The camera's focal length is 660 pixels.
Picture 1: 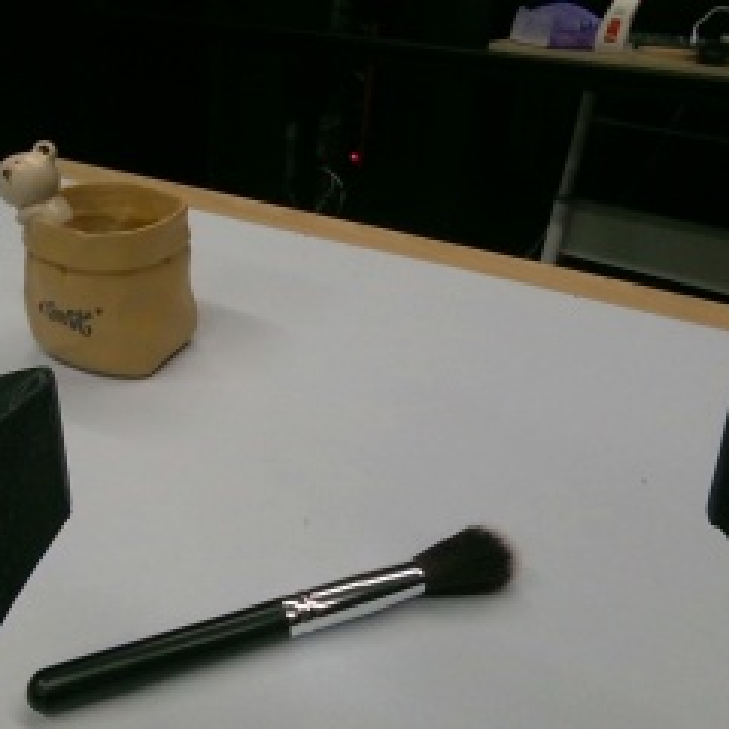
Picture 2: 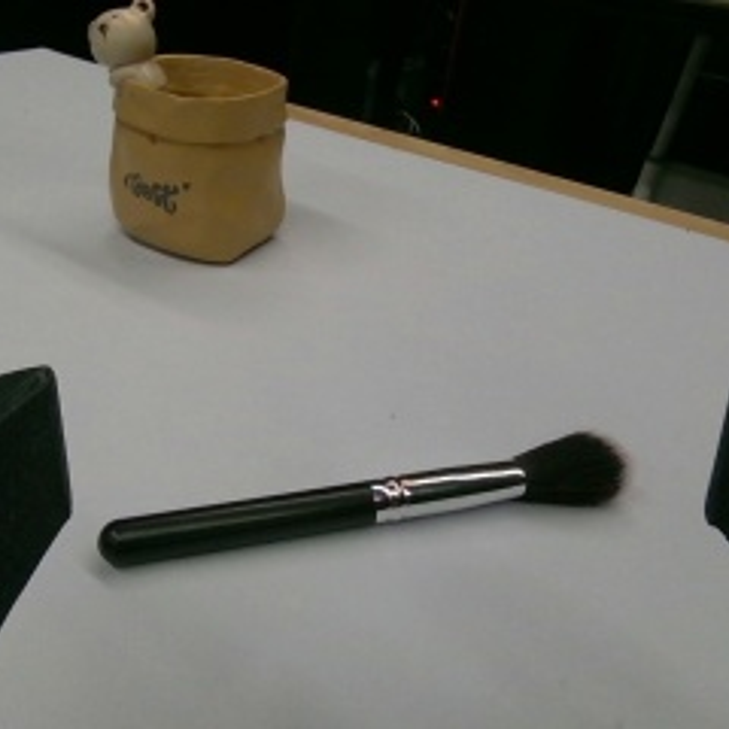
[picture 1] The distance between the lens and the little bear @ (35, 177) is 11.4 in.
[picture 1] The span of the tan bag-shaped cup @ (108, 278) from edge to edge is 3.0 in.
